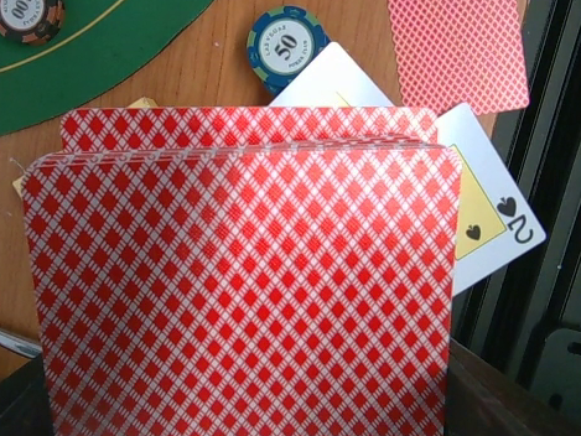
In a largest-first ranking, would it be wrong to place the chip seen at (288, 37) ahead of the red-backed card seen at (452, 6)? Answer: Yes.
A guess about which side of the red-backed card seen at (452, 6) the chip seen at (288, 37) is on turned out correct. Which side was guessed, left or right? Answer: Left.
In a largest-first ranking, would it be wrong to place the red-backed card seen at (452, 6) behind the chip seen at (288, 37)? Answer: Yes.
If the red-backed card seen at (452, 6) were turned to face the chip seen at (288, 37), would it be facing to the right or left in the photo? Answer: Left.
